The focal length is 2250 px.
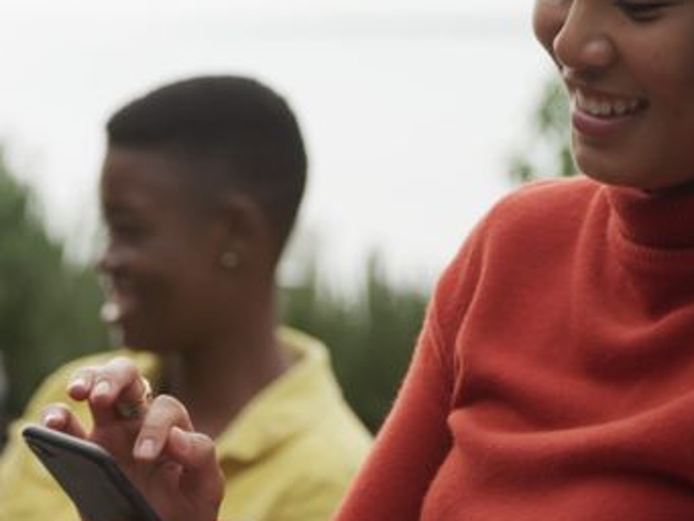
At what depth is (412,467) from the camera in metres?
1.57

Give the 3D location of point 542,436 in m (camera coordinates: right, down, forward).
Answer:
(0.12, 0.11, 1.44)

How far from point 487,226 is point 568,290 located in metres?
0.11

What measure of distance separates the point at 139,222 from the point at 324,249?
3.77m

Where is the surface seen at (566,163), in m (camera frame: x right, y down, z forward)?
(0.45, -0.20, 4.68)

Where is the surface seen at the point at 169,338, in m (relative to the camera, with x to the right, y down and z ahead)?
(-0.18, 0.08, 2.23)

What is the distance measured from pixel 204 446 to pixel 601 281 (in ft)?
0.94

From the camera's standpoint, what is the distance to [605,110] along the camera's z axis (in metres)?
1.39

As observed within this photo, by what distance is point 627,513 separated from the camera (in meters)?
1.38

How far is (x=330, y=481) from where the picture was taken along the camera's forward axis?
211 centimetres

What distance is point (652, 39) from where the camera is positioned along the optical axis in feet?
4.46

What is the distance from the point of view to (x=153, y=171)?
2230 mm

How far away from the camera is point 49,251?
21.5ft

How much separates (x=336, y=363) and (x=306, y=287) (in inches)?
9.4

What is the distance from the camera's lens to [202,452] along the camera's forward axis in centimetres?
144

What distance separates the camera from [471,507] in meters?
1.46
